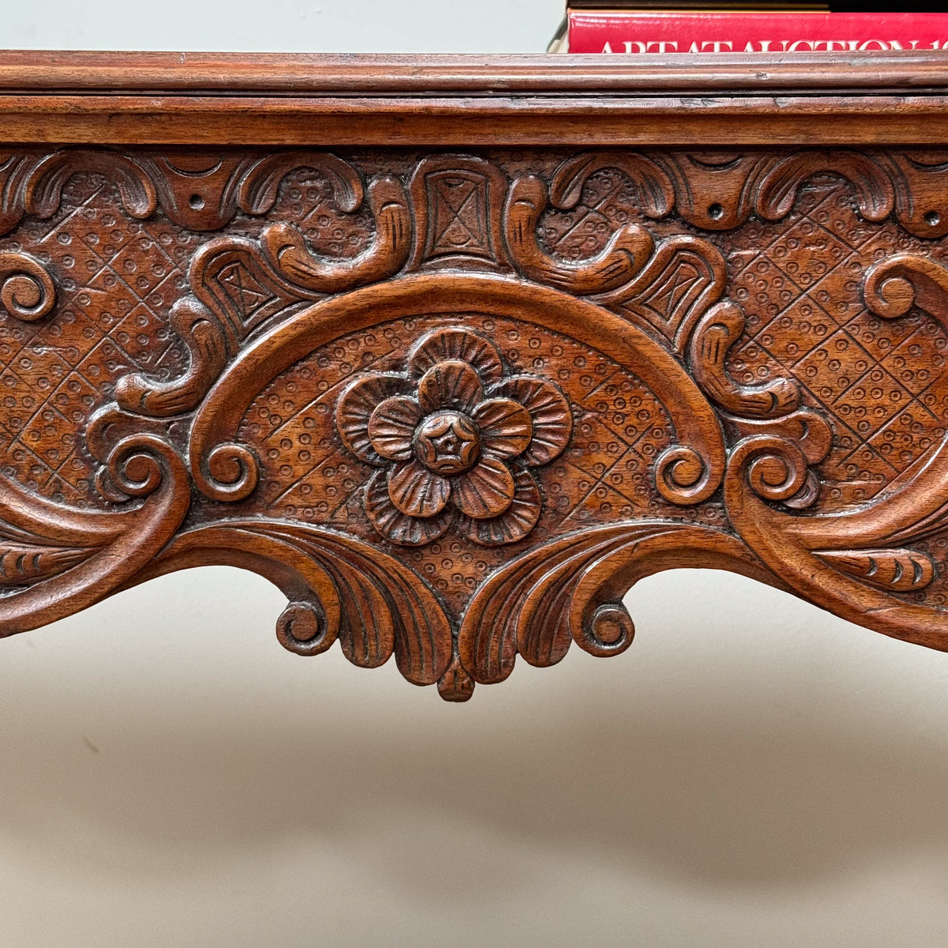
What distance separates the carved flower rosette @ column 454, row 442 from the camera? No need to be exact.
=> 52 centimetres
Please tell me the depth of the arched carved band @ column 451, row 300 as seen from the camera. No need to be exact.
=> 52 centimetres
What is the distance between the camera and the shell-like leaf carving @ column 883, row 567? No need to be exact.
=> 52 centimetres
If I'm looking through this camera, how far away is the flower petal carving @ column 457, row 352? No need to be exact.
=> 52 centimetres
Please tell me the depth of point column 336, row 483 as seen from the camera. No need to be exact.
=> 53 centimetres
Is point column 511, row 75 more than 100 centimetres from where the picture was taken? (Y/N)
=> N
